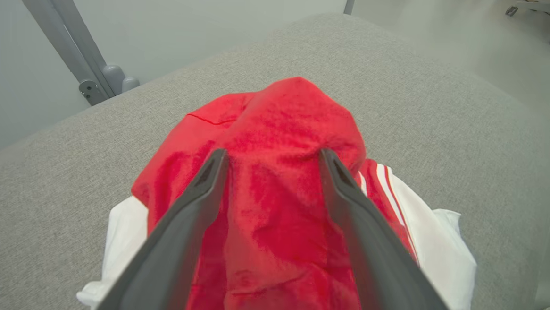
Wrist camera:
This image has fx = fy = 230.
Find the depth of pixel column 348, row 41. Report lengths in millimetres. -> 400 millimetres
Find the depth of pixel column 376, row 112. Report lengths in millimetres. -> 297 millimetres
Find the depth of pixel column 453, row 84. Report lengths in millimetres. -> 360 millimetres
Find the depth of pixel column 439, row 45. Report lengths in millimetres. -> 1368 millimetres
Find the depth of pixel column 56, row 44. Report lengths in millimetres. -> 402 millimetres
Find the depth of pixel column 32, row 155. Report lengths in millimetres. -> 227 millimetres
